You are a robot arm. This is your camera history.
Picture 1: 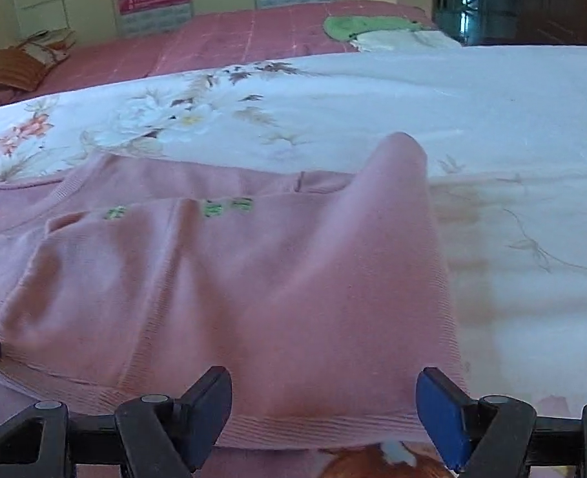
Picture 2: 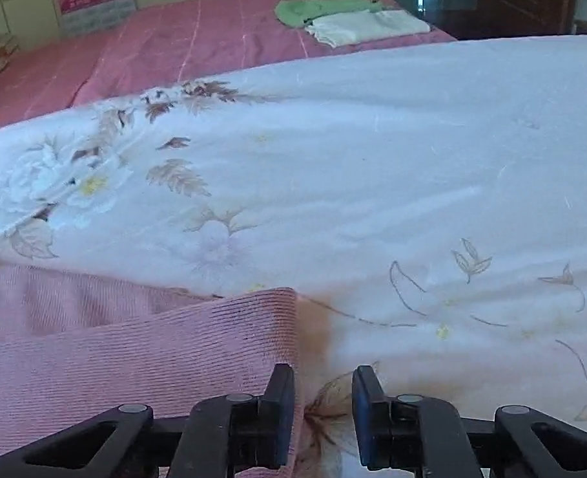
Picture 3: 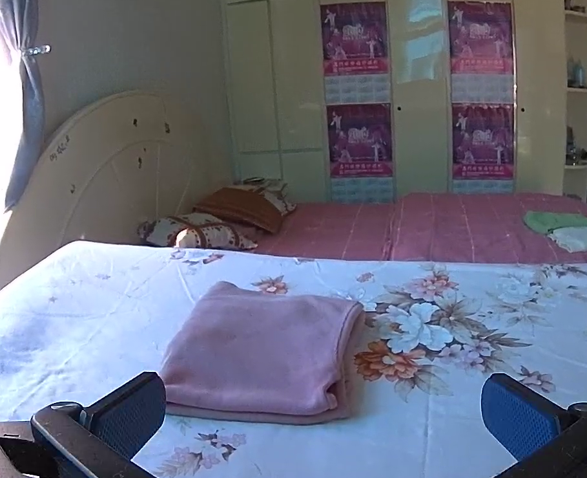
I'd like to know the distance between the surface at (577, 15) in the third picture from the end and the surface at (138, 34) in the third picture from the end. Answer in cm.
257.3
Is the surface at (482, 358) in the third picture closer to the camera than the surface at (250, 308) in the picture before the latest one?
No.
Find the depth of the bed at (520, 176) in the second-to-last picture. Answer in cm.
25.1
